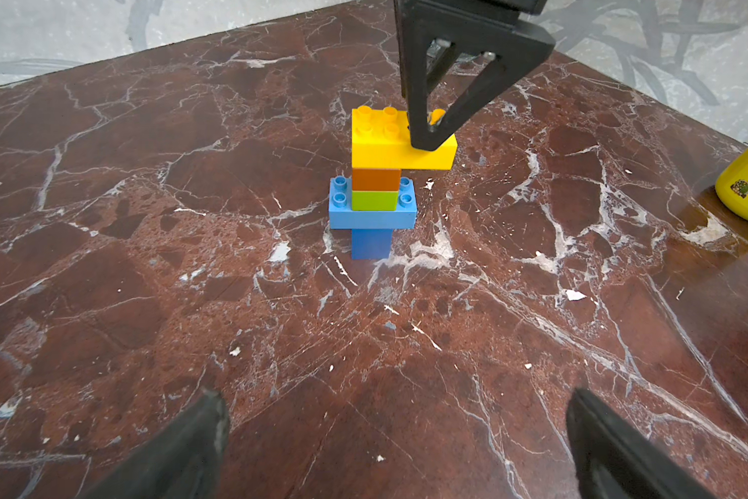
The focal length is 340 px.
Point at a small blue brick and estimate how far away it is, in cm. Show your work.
Pixel: (369, 240)
Opposite edges: (352, 244), (390, 244)
Size in the image = 390 − 352 = 38 px
Physical size ≈ 3.1 cm
Distance from the camera = focal length × physical size / size in the image = 340 × 3.1 / 38 = 27.7 cm
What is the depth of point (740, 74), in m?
0.50
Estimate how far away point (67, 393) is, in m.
0.20
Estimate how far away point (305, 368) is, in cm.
22.8
